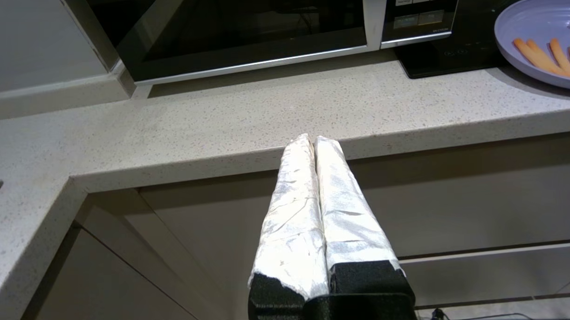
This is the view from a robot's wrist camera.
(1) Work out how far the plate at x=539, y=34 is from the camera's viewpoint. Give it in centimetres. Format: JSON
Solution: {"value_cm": 42.2}
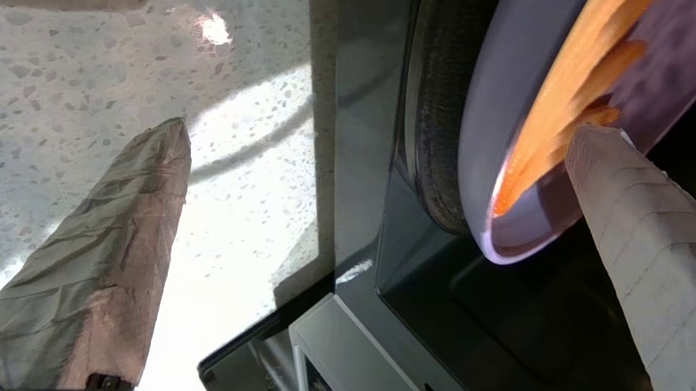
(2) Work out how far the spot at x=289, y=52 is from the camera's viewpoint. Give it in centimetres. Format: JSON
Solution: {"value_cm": 18.0}
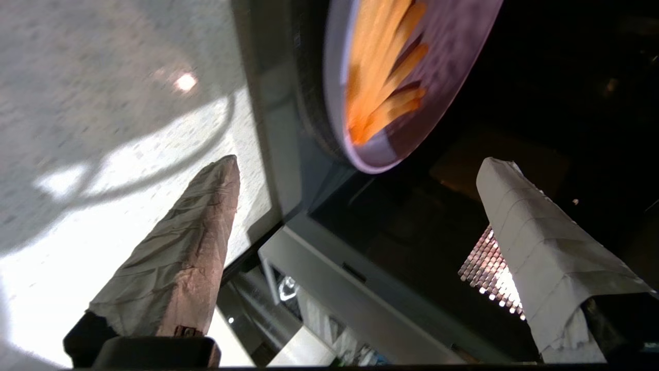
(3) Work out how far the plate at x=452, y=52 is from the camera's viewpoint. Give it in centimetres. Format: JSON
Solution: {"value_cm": 26.4}
